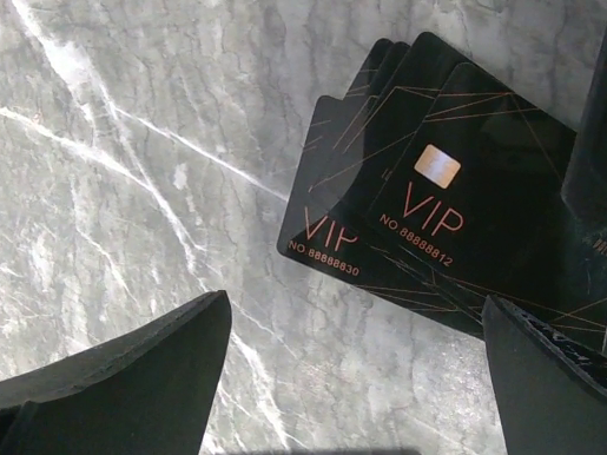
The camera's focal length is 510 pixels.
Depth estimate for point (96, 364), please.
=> It's 9.4 cm away.
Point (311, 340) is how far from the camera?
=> Roughly 17.6 cm.
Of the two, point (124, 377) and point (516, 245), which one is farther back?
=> My answer is point (516, 245).
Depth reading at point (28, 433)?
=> Close to 6.9 cm.
